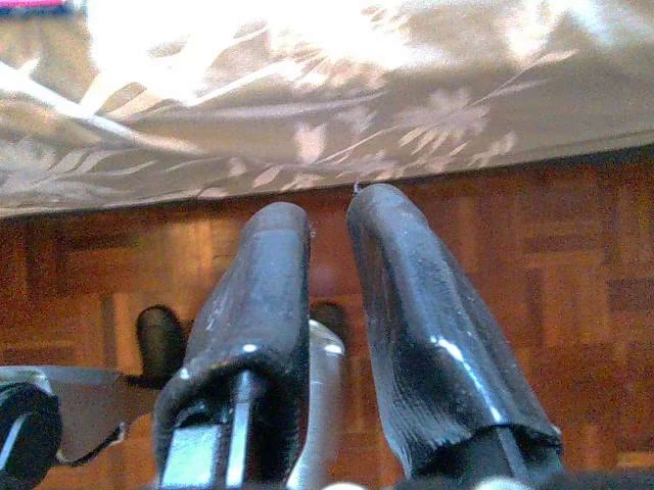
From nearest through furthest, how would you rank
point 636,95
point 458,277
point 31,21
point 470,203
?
point 458,277 → point 31,21 → point 636,95 → point 470,203

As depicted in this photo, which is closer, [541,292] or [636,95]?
[636,95]

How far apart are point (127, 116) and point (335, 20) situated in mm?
163

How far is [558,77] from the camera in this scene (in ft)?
0.969

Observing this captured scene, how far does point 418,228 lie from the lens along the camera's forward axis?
7.3 centimetres

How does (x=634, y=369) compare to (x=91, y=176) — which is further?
(x=634, y=369)

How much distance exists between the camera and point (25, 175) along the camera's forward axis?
348mm

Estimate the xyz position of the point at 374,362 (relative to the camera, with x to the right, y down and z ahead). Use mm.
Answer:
(9, 23, 77)

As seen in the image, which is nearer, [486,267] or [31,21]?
[31,21]

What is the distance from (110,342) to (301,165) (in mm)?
550

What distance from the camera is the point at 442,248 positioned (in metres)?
0.070

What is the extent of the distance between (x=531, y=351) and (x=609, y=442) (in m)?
0.205

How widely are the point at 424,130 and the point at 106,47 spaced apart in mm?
251

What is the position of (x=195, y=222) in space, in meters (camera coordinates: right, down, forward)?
(-0.217, -0.033, 0.687)

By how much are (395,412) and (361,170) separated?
0.379 m

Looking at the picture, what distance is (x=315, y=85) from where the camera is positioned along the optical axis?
287 mm

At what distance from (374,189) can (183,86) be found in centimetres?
24.2

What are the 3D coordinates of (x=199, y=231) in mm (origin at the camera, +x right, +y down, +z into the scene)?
(-210, -17, 688)

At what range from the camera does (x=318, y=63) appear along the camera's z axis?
0.277 m

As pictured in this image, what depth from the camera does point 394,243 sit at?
6.9 centimetres

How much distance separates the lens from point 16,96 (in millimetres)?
282

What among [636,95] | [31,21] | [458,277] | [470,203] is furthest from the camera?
[470,203]

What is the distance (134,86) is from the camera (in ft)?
0.930
